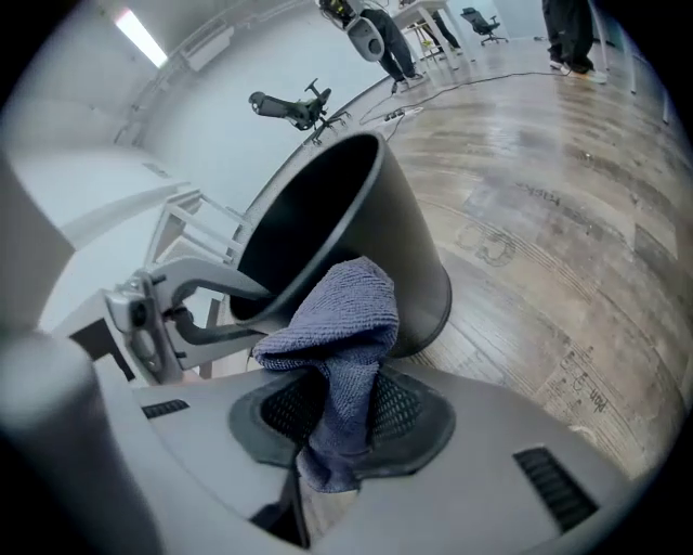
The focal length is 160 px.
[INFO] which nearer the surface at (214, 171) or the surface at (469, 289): surface at (469, 289)
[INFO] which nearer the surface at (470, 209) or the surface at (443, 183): surface at (470, 209)
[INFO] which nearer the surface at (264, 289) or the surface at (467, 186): surface at (264, 289)
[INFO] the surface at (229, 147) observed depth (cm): 222.3
